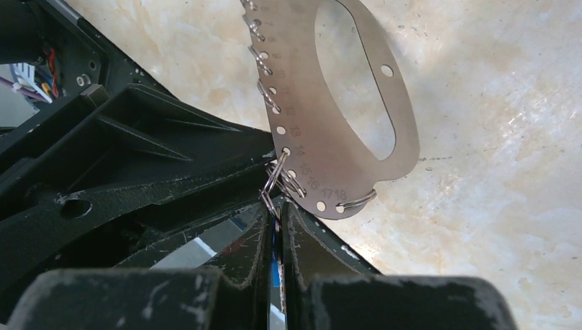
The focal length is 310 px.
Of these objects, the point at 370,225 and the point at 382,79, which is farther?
the point at 370,225

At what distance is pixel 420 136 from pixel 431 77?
37 mm

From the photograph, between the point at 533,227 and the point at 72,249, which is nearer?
the point at 72,249

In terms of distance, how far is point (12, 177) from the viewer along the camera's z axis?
0.360 feet

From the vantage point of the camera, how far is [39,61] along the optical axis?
32.4 centimetres

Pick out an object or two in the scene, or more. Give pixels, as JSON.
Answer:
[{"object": "keyring", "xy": [272, 101]}]

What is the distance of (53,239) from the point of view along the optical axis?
0.356 feet

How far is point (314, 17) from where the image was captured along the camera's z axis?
187 millimetres

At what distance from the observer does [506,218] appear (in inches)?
7.81

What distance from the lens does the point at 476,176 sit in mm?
197

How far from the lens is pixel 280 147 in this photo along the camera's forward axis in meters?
0.14

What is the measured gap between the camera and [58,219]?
0.11m

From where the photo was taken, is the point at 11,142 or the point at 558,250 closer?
the point at 11,142

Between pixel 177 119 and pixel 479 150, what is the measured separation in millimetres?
175

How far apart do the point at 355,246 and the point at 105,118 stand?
0.20 meters

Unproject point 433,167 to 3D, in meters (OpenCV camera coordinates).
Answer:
(0.094, 0.001, 0.207)

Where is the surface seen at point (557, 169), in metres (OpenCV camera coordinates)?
(0.152, 0.002, 0.177)

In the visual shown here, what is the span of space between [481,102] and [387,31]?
69 mm
